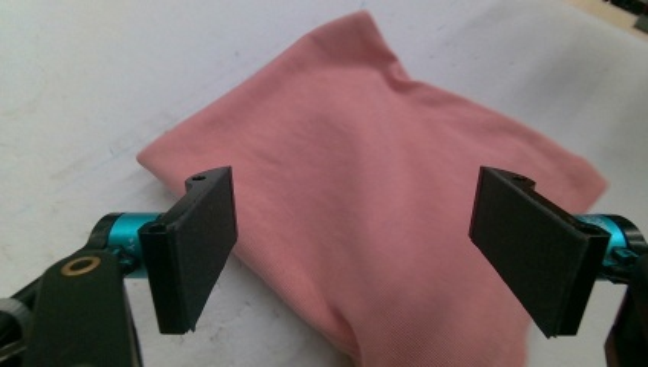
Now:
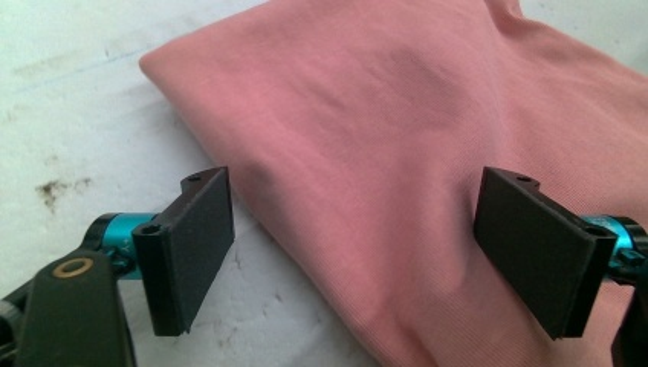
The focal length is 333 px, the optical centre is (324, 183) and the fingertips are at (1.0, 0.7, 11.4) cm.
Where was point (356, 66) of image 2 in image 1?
[287, 133]
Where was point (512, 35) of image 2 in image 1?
[401, 92]
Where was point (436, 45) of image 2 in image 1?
[339, 109]
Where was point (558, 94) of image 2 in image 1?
[434, 128]
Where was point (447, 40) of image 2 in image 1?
[347, 105]
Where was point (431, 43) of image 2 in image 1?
[336, 109]
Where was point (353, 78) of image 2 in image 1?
[286, 141]
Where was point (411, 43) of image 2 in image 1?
[323, 111]
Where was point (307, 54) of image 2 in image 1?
[252, 130]
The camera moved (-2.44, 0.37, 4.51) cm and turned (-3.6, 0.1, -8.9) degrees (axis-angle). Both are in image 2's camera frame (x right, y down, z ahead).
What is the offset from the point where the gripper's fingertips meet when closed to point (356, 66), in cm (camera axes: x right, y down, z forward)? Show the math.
Match in image 1: (287, 133)
Lens distortion: small
With the camera's turn undone = (287, 133) rotated by (3.6, -0.1, 8.9) degrees = (296, 106)
Parallax in x = 296 − 356 = -60 px
Pixels from centre = 296 − 324 = -28 px
Depth = (focal length × move right − pixels from centre × move ahead) / parallax = (333 × (-2.44) − (-28) × 4.51) / (-60) = (-812.52 − (-126.28)) / (-60) = -686.24 / (-60) = 11.4 cm
Right of the camera = (x − centre x) × depth / focal length = (356 − 324) × 11.4 / 333 = 1.1 cm
Down from the camera = (y − centre y) × depth / focal length = (66 − 183) × 11.4 / 333 = -4.0 cm
From the fingertips = (right, down, depth) − fingertips = (1.1, -4.0, 11.4) − (1.0, 0.7, 11.4) = (0.1, -4.7, 0.0) cm
Would closing now pinch that exact spot? no
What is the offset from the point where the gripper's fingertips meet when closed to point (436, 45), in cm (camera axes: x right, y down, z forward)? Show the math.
Match in image 1: (339, 109)
Lens distortion: small
With the camera's turn undone = (339, 109) rotated by (3.6, -0.1, 8.9) degrees = (352, 90)
Parallax in x = 352 − 436 = -84 px
Pixels from centre = 352 − 324 = 28 px
Depth = (focal length × move right − pixels from centre × move ahead) / parallax = (333 × (-2.44) − 28 × 4.51) / (-84) = (-812.52 − 126.28) / (-84) = -938.8 / (-84) = 11.2 cm
Right of the camera = (x − centre x) × depth / focal length = (436 − 324) × 11.2 / 333 = 3.8 cm
Down from the camera = (y − centre y) × depth / focal length = (45 − 183) × 11.2 / 333 = -4.6 cm
From the fingertips = (right, down, depth) − fingertips = (3.8, -4.6, 11.2) − (1.0, 0.7, 11.4) = (2.8, -5.3, -0.2) cm
Would closing now pinch that exact spot? no
